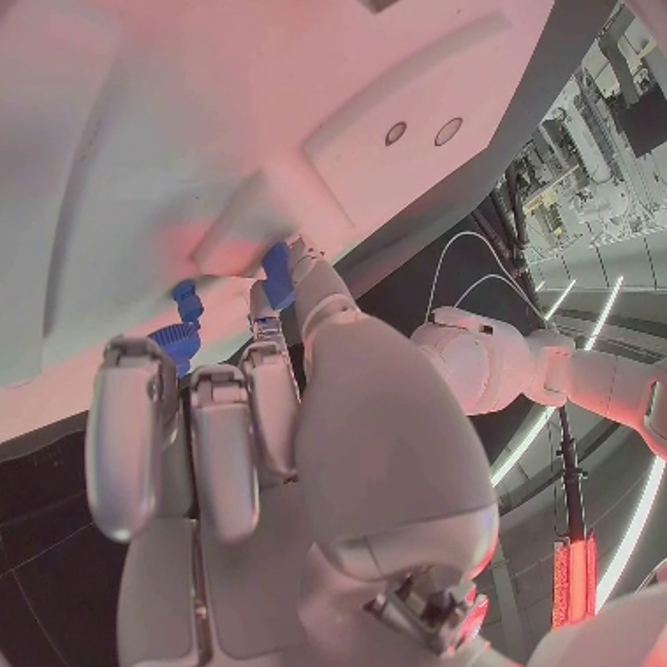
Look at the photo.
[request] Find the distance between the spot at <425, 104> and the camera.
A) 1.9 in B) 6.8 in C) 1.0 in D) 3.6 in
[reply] D
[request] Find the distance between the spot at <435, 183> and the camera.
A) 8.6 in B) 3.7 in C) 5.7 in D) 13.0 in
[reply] A
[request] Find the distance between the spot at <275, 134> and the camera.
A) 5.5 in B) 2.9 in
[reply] B
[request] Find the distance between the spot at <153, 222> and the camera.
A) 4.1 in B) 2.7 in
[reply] B
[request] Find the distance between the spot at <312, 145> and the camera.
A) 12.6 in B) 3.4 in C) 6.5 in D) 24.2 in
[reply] B
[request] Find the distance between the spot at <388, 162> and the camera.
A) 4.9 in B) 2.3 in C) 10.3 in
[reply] A
